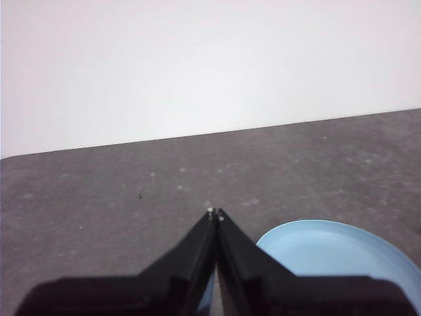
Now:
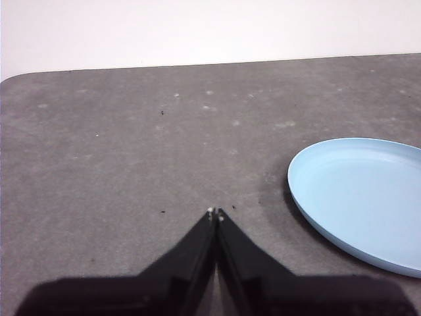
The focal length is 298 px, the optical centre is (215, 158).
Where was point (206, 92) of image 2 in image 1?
[179, 169]
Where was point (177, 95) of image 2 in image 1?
[153, 174]
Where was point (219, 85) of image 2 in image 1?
[191, 161]
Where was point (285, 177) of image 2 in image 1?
hidden
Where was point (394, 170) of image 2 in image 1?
[339, 247]
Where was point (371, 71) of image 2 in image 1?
[324, 138]
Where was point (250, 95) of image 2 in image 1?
[219, 171]
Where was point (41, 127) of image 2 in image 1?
[28, 221]
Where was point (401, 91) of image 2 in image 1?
[348, 159]
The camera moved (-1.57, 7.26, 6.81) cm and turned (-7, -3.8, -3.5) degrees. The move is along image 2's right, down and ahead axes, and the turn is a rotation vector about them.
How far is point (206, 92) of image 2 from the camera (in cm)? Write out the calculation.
In image 1: (179, 169)
Lens distortion: small
With the camera's turn undone = (179, 169) rotated by (7, 3.8, 3.5) degrees = (199, 131)
Parallax in y = 131 - 92 = 39 px
Pixels from centre = 131 - 158 = -27 px
Depth = (focal length · move down - pixels from centre · move ahead) / parallax = (298 · 7.26 - (-27) · 6.81) / 39 = (2163.48 - (-183.87)) / 39 = 2347.35 / 39 = 60.2 cm
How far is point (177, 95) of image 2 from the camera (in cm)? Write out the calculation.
In image 1: (153, 174)
Lens distortion: small
With the camera's turn undone = (153, 174) rotated by (7, 3.8, 3.5) degrees = (174, 134)
Parallax in y = 134 - 95 = 39 px
Pixels from centre = 134 - 158 = -24 px
Depth = (focal length · move down - pixels from centre · move ahead) / parallax = (298 · 7.26 - (-24) · 6.81) / 39 = (2163.48 - (-163.44)) / 39 = 2326.92 / 39 = 59.7 cm
